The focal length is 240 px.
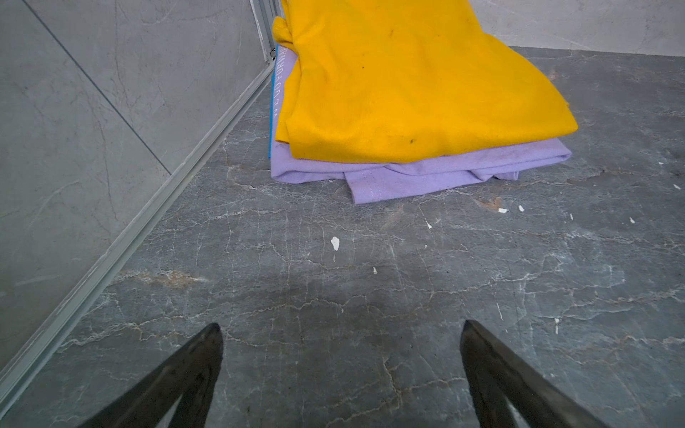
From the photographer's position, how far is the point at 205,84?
1.033ft

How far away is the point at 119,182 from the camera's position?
0.237m

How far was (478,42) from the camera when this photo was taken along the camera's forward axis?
205mm

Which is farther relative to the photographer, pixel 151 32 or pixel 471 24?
pixel 151 32

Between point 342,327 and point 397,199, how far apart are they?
0.331ft

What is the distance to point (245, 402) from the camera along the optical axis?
0.127 m

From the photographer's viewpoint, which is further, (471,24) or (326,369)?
(471,24)

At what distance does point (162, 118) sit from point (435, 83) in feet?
0.941

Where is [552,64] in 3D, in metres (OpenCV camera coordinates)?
(0.260, -0.162, 0.295)

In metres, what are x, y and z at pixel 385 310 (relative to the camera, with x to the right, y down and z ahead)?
(0.027, 0.061, 0.149)

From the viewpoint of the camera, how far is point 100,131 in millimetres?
218

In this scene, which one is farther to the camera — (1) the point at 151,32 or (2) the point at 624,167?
(1) the point at 151,32

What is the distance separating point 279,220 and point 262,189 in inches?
1.46

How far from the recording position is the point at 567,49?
313mm

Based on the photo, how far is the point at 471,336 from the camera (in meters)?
0.091

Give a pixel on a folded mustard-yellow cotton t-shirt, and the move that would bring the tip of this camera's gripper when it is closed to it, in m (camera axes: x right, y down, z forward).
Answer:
(407, 82), offset (0.048, -0.135, 0.081)

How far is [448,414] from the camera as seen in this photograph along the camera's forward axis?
11.9 centimetres

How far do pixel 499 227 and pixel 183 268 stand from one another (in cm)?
23.2
